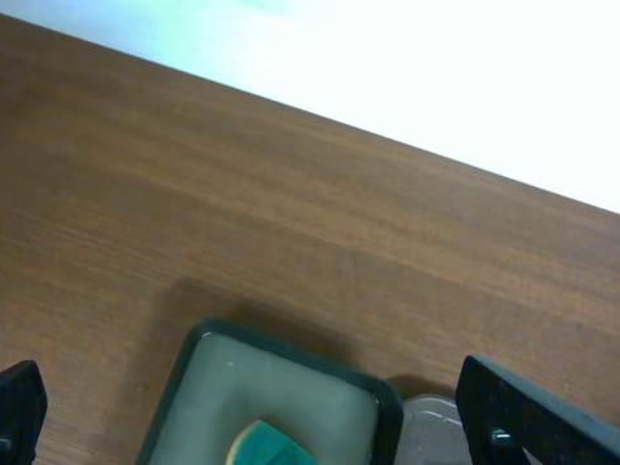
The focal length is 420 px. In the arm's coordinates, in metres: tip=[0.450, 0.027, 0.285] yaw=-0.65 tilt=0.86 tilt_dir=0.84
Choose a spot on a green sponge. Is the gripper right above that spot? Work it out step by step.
Green sponge: pixel (262, 446)
Where the gripper would land: (218, 403)
Offset right in the picture ≈ 0.036 m
Offset up in the picture ≈ -0.032 m
Picture right, in the arm's axes = (cos(yaw), sin(yaw)) = (cos(-0.65), sin(-0.65)) = (0.796, -0.605)
Picture up, in the arm's axes = (-sin(yaw), cos(yaw)) = (0.605, 0.796)
Move = offset right × picture right + offset up × picture up = 0.036 × (0.796, -0.605) + (-0.032) × (0.605, 0.796) = (0.009, -0.047) m
New position = tip + move = (0.450, 0.027) + (0.009, -0.047) = (0.459, -0.020) m
Distance to move = √(0.009² + (-0.047)²) = 0.048 m
Lined up (within 0.02 m)? 0.048 ≥ 0.02, so no
